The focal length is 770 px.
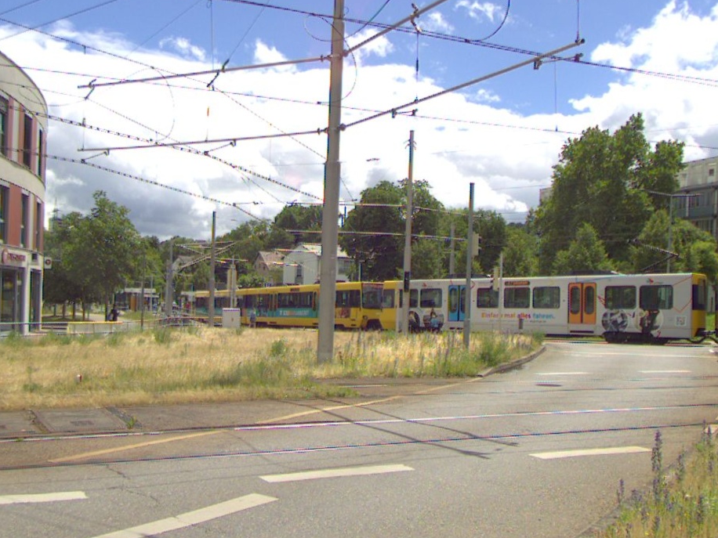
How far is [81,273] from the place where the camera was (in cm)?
4386

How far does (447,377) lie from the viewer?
1508cm

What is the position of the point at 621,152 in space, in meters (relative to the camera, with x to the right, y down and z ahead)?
(26.23, -11.29, 83.87)

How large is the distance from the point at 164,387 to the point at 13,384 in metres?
2.56

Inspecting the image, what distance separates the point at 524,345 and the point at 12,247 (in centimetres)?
2600

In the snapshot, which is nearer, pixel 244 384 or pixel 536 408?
pixel 536 408

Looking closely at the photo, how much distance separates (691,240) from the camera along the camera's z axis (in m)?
73.7

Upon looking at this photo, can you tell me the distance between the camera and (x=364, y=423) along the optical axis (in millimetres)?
9443

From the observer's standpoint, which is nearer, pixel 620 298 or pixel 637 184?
pixel 620 298

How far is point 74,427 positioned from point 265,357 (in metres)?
7.17

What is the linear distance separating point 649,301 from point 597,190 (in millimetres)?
41130

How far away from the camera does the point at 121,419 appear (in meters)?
8.92

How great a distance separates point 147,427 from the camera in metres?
8.56

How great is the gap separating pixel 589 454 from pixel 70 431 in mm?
5352

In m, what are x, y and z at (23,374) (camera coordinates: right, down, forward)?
(-5.51, 1.67, 12.05)

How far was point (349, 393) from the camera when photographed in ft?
40.0

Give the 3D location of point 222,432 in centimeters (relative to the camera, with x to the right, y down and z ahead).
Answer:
(-151, 173, 830)

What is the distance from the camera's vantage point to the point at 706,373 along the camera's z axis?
1783 centimetres

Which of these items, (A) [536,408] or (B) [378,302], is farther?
(B) [378,302]

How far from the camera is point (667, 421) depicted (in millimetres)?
10368

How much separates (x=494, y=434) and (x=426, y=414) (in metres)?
1.31

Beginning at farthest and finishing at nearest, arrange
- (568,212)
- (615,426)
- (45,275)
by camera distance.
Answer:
1. (568,212)
2. (45,275)
3. (615,426)

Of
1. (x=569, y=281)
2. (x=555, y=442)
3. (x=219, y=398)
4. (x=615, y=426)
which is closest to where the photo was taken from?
(x=555, y=442)
